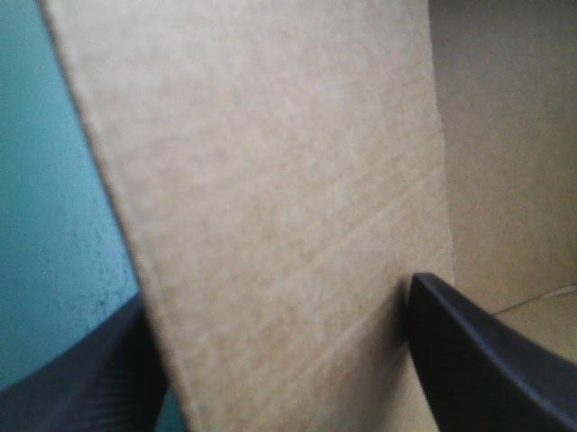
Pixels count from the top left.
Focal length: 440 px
The camera's distance to the point at x=343, y=58 is greater than its distance to the point at x=245, y=283 by 1 inch.
The camera sees the point at x=50, y=58 at a depth of 16 inches.
The panel located at x=270, y=180 appears at a camera distance of 3 inches.
The actual distance between the point at x=21, y=293 and the point at x=343, y=58 is close to 12 inches.
The camera depth at the point at x=184, y=196 is 3 inches.
The point at x=21, y=293 and the point at x=480, y=365 differ in depth, and the closer of them is the point at x=480, y=365.
